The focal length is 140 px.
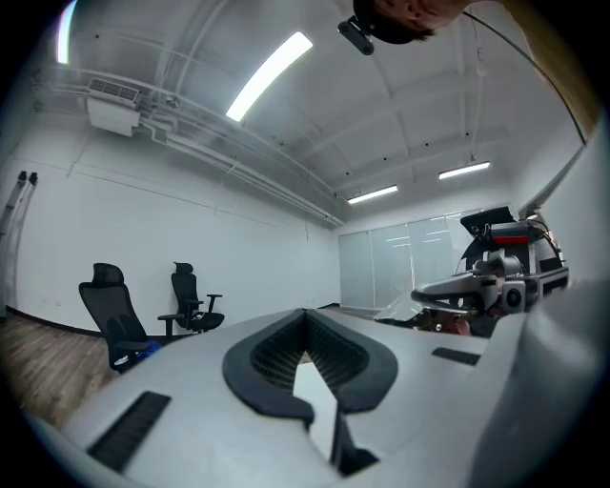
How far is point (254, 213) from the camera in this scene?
2741 mm

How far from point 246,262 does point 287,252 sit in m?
1.039

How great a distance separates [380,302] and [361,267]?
3.788 feet

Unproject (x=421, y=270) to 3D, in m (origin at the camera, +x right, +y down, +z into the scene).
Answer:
(3.024, 0.708, 3.037)

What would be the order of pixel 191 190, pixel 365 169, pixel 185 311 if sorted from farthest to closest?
pixel 365 169, pixel 191 190, pixel 185 311

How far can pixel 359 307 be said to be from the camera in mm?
3923

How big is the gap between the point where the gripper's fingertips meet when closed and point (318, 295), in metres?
4.067

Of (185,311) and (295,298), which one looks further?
(295,298)

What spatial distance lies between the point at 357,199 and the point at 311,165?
141.6cm

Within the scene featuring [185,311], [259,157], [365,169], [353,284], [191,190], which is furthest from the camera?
[353,284]

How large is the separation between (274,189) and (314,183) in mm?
1393

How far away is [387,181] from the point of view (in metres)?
3.624

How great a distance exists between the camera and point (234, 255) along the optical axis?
2.341 metres

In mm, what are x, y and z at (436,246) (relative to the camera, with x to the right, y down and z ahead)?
(3363, 98, 2887)

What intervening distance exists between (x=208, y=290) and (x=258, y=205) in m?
1.847

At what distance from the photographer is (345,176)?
3.656 meters

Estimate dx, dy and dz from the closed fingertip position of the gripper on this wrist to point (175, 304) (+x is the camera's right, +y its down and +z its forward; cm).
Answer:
(-175.8, 80.3, 140.0)

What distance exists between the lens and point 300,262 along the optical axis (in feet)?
11.637

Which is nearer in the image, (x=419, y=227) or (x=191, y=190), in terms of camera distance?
(x=191, y=190)

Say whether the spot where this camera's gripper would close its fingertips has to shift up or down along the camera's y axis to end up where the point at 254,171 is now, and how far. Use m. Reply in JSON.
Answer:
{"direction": "up", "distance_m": 1.230}

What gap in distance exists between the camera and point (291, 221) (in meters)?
3.509

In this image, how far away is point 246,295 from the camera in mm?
2379

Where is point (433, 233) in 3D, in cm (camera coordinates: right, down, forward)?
(335.0, -22.0, 297.1)

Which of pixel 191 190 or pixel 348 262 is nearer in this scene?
pixel 191 190

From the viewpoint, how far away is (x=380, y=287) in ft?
11.977

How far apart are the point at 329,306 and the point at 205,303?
346.8 cm

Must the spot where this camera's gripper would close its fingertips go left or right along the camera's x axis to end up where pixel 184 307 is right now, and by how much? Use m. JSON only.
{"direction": "left", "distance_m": 1.386}
